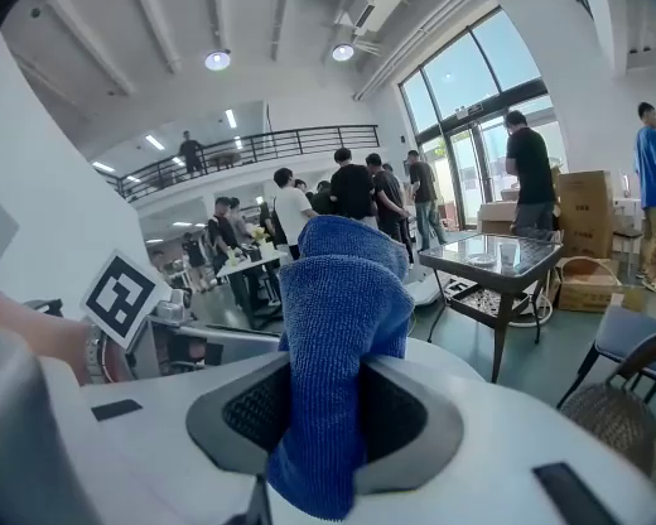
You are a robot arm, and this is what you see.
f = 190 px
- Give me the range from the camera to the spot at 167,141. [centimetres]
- 380.4cm
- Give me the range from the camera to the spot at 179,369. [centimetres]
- 13.8cm
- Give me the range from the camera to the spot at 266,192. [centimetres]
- 483.0cm
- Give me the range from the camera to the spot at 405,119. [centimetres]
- 421.3cm
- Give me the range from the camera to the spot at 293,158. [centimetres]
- 446.8cm
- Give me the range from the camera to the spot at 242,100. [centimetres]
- 395.9cm
